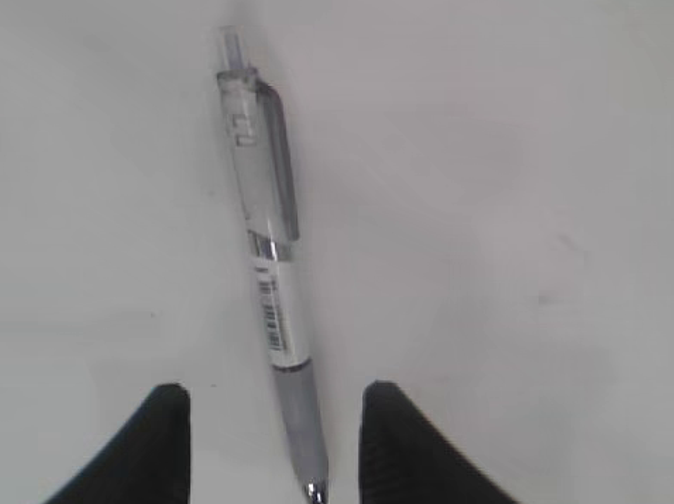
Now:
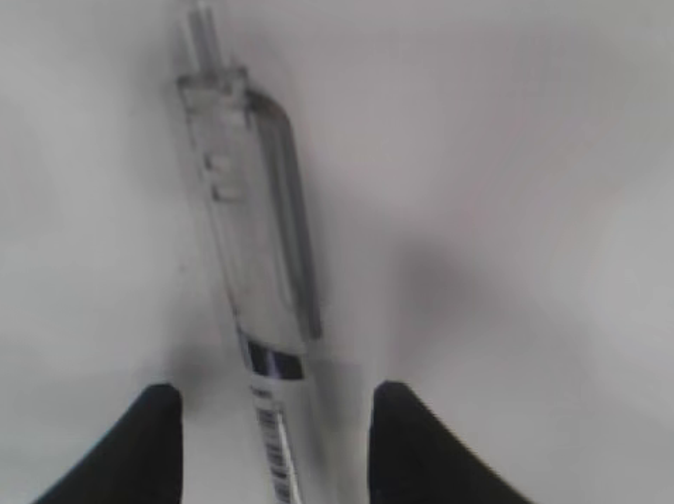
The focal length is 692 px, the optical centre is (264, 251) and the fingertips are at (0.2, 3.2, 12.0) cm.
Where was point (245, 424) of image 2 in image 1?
[248, 296]
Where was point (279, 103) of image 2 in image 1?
[275, 90]
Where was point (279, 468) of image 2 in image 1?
[271, 321]
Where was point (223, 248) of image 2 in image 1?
[240, 177]
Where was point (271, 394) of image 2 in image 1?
[267, 270]
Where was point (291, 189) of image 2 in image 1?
[282, 141]
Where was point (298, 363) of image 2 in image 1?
[285, 251]
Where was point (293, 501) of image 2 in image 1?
[280, 344]
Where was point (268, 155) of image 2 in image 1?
[269, 119]
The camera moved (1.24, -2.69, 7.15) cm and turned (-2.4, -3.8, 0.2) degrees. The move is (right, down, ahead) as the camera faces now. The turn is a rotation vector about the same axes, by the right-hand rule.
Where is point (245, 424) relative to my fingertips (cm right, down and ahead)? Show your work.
Same point in image 1: (248, 296)
Lens distortion: small
Without the rotation = (248, 296) rotated by (2.4, 3.8, -0.2) degrees = (294, 267)
Disparity in y = 267 - 424 = -157 px
Pixels from centre = 267 - 251 = 16 px
Depth = (focal length * move down - pixels from centre * move ahead) / disparity = (692 * (-2.69) - 16 * 7.15) / (-157) = (-1861.48 - 114.4) / (-157) = -1975.88 / (-157) = 12.6 cm
Right of the camera = (x - centre x) * depth / focal length = (245 - 264) * 12.6 / 692 = -0.3 cm
Down from the camera = (y - centre y) * depth / focal length = (424 - 251) * 12.6 / 692 = 3.1 cm
From the fingertips = (right, down, depth) - fingertips = (-0.3, 3.1, 12.6) - (0.2, 3.2, 12.0) = (-0.5, -0.1, 0.6) cm
Between the fingers? yes
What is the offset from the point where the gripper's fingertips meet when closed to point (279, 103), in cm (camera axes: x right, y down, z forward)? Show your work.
Same point in image 1: (275, 90)
Lens distortion: small
Without the rotation = (275, 90) rotated by (2.4, 3.8, -0.2) degrees = (321, 58)
Disparity in y = 58 - 103 = -45 px
Pixels from centre = 58 - 251 = -193 px
Depth = (focal length * move down - pixels from centre * move ahead) / disparity = (692 * (-2.69) - (-193) * 7.15) / (-45) = (-1861.48 - (-1379.95)) / (-45) = -481.53 / (-45) = 10.7 cm
Right of the camera = (x - centre x) * depth / focal length = (279 - 264) * 10.7 / 692 = 0.2 cm
Down from the camera = (y - centre y) * depth / focal length = (103 - 251) * 10.7 / 692 = -2.3 cm
From the fingertips = (right, down, depth) - fingertips = (0.2, -2.3, 10.7) - (0.2, 3.2, 12.0) = (0.0, -5.5, -1.3) cm
Between the fingers? no
